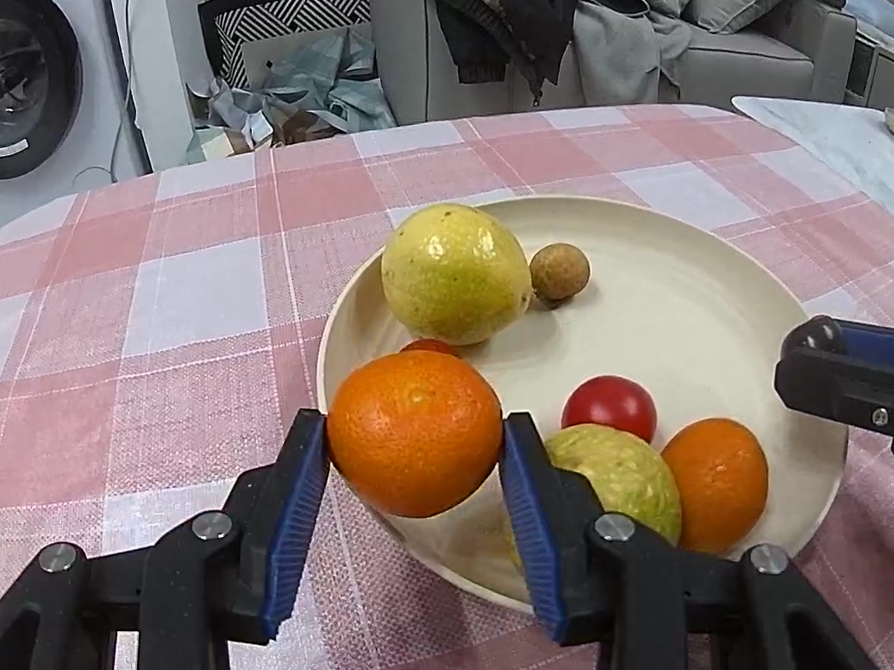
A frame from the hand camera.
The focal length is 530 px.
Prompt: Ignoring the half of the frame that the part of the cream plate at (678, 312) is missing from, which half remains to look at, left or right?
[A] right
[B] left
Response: [A] right

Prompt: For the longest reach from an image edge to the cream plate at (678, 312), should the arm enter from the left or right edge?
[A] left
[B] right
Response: [A] left

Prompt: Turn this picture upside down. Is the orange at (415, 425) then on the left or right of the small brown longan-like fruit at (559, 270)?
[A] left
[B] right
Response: [B] right

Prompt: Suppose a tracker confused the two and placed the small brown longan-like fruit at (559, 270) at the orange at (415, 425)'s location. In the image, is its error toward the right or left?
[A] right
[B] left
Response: [B] left

